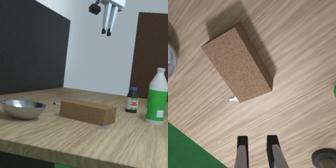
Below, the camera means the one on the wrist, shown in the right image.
What's the distance from my viewpoint to the box in centimetres? The picture puts the box at a depth of 39.8 centimetres.
Estimate how far the box sits to the left or right of the gripper tips. Measure in centimetres. Laterally, the box lies away from the gripper tips by 2.0 centimetres to the left.
